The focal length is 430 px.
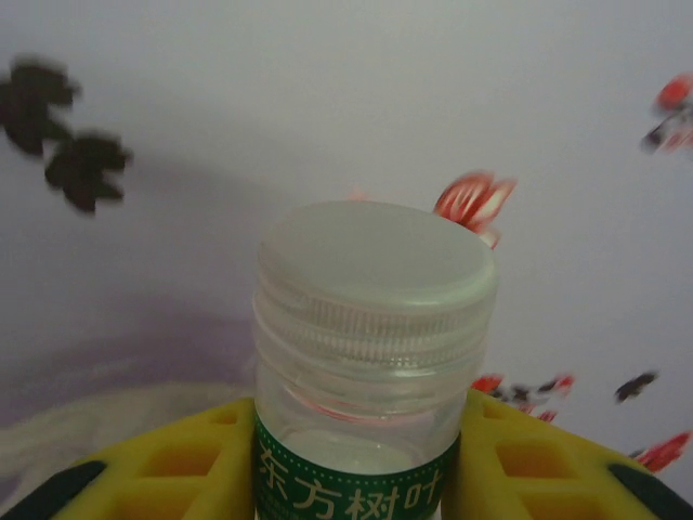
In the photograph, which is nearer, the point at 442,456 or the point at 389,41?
the point at 442,456

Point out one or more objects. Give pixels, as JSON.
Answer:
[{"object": "clear bottle", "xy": [363, 359]}]

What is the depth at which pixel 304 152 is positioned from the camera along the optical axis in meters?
0.21

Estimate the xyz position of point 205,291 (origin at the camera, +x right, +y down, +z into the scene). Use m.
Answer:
(-0.079, 0.018, 0.239)

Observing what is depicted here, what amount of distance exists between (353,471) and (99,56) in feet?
0.59

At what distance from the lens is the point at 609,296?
0.31 meters

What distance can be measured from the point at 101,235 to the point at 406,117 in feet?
0.53

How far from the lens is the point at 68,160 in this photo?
18.7cm

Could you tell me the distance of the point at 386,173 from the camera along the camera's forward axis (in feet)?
0.72

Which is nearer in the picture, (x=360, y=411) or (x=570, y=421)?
(x=360, y=411)

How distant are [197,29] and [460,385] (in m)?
0.17

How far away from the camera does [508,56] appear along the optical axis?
198 millimetres

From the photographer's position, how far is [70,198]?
0.642ft

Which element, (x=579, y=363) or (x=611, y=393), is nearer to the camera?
(x=579, y=363)

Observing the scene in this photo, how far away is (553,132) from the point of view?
0.23 meters

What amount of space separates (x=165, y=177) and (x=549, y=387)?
0.34m

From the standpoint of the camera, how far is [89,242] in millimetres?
209

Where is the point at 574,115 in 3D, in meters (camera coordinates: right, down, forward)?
(0.120, -0.076, 0.221)
